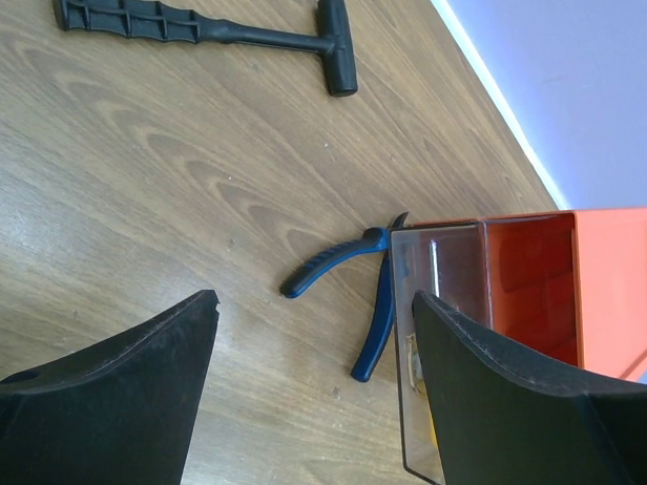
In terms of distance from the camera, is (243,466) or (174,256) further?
(243,466)

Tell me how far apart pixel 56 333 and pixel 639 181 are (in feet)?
2.298

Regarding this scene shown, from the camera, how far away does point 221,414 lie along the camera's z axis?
26.6cm

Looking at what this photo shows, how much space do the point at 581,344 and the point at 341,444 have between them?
197 mm

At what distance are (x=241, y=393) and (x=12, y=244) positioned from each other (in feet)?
0.518

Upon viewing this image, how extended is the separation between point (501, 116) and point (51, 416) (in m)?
0.568

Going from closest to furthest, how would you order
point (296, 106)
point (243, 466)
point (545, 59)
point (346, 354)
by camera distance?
point (243, 466), point (296, 106), point (346, 354), point (545, 59)

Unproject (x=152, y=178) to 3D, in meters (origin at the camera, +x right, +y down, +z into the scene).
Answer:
(-0.101, -0.037, 0.244)

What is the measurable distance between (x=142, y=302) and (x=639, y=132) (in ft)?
1.942

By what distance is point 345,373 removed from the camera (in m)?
0.336

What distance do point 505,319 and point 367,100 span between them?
226 millimetres

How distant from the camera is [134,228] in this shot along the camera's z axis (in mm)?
236

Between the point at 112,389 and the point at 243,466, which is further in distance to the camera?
the point at 243,466

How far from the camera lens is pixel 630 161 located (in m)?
0.546

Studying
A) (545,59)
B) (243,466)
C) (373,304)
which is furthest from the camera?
(545,59)

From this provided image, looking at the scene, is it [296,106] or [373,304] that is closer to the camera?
[296,106]

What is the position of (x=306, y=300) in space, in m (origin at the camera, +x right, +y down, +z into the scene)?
(-0.013, 0.044, 0.313)

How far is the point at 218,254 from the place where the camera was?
269 mm

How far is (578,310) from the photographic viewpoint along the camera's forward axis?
28.6cm

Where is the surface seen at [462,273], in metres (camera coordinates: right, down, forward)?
(0.075, 0.017, 0.220)

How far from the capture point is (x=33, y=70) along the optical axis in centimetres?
20.8

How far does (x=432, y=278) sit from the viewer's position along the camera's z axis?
0.237m

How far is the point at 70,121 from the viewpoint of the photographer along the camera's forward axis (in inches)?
8.57
